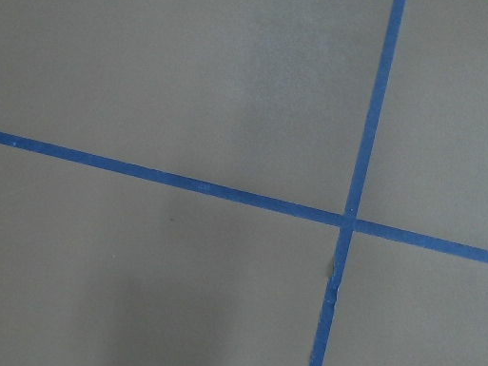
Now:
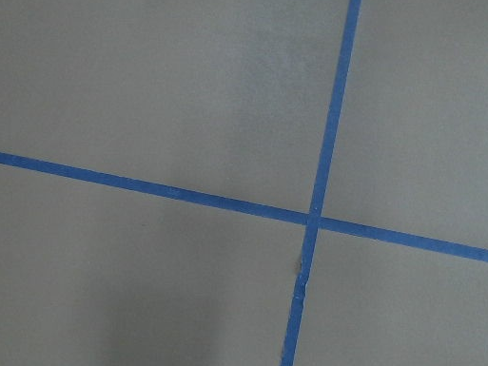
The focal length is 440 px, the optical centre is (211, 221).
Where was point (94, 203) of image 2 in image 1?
[122, 195]
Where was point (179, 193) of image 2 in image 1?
[209, 188]
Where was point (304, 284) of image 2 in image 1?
[336, 288]
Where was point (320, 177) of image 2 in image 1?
[356, 177]
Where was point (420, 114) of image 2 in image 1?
[465, 116]
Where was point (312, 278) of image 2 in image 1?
[344, 281]
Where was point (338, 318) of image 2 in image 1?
[369, 325]
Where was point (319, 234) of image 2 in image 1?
[353, 236]
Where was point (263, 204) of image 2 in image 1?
[297, 203]
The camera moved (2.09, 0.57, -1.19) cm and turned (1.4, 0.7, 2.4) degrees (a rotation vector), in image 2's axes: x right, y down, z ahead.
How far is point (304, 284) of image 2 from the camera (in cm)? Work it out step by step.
In image 1: (336, 288)
Lens distortion: small
Corrected for the turn = (336, 288) rotated by (-1.4, -0.7, -2.4) degrees = (334, 294)
Disparity in x = 334 - 304 = 30 px
Pixels from centre = 334 - 211 = 123 px
Depth = (focal length × move right - pixels from centre × move ahead) / disparity = (440 × 2.09 - 123 × (-1.19)) / 30 = (919.6 - (-146.37)) / 30 = 1065.97 / 30 = 35.5 cm
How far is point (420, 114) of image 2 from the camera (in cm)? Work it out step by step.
In image 1: (465, 116)
Lens distortion: small
Corrected for the turn = (465, 116) rotated by (-1.4, -0.7, -2.4) degrees = (452, 118)
Disparity in x = 452 - 420 = 32 px
Pixels from centre = 452 - 211 = 241 px
Depth = (focal length × move right - pixels from centre × move ahead) / disparity = (440 × 2.09 - 241 × (-1.19)) / 32 = (919.6 - (-286.79)) / 32 = 1206.39 / 32 = 37.7 cm
